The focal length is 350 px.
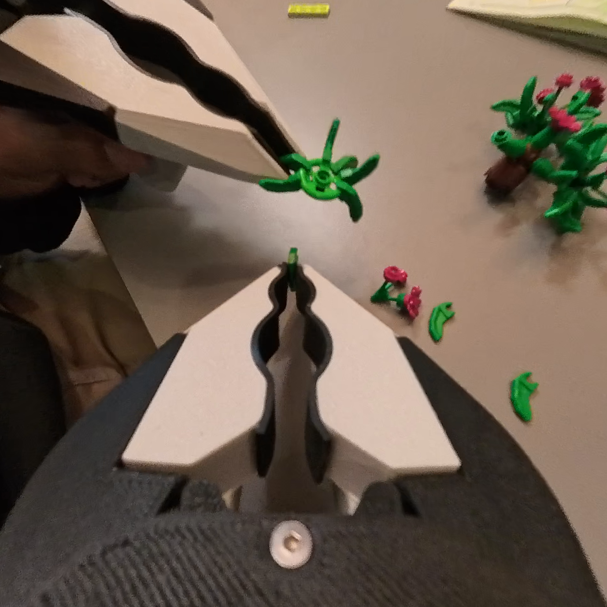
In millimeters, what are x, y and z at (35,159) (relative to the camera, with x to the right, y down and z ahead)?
(-124, -67, 160)

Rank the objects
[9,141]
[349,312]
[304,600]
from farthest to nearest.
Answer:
1. [9,141]
2. [349,312]
3. [304,600]

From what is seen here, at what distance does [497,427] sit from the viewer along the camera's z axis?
0.07m

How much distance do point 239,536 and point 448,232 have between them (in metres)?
0.17

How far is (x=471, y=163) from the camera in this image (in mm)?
193

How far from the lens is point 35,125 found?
145 mm

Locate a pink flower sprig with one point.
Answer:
(412, 303)

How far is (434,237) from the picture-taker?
17.9cm

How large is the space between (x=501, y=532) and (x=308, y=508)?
99 millimetres

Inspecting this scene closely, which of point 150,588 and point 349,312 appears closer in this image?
point 150,588

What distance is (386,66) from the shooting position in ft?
0.77

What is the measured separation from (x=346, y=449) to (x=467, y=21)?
11.60 inches

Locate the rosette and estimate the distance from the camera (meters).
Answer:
(323, 180), 0.138 meters

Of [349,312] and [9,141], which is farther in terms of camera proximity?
[9,141]

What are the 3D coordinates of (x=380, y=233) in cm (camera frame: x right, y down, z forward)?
(4.0, -3.6, 18.5)

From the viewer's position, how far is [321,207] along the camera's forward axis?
196 millimetres

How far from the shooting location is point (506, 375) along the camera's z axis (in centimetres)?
14.9

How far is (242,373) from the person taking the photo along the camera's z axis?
83 mm

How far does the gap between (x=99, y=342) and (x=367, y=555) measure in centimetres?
26.0
